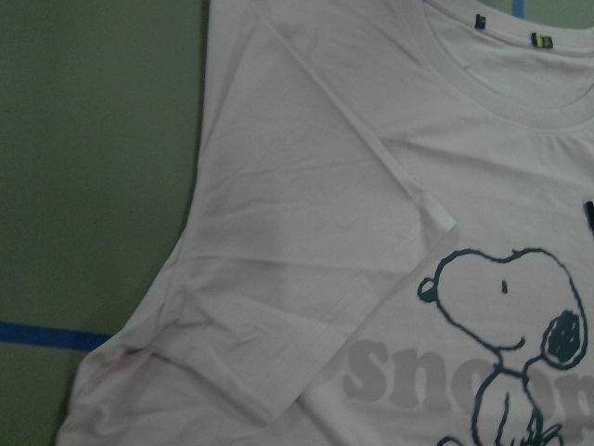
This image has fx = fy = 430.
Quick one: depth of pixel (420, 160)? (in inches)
11.3 in
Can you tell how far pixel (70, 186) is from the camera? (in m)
0.241 m
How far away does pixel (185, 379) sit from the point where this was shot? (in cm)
23.1 cm
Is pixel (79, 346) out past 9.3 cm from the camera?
yes
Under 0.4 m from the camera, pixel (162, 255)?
yes
